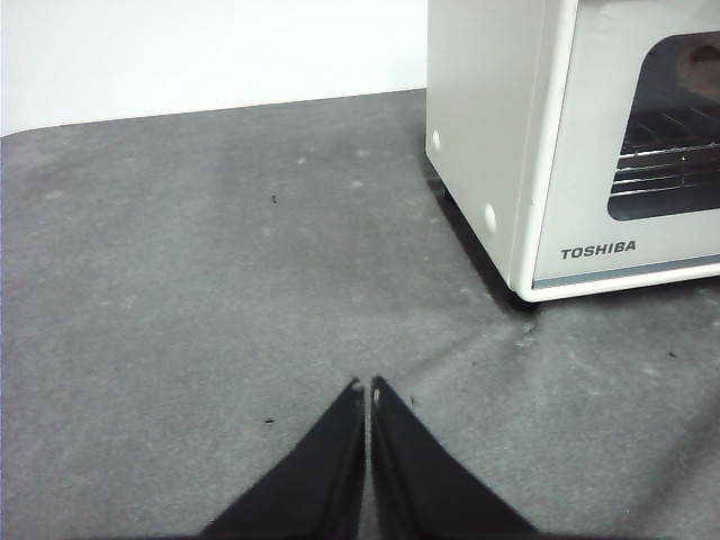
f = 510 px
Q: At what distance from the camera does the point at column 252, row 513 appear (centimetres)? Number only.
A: 7.2
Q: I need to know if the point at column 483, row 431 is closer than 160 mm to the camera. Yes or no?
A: No
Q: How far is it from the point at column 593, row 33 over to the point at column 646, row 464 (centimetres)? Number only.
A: 18.2
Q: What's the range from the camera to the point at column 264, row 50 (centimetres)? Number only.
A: 63.7
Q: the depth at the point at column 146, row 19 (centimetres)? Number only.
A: 59.4
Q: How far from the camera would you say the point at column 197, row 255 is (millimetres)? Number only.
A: 385
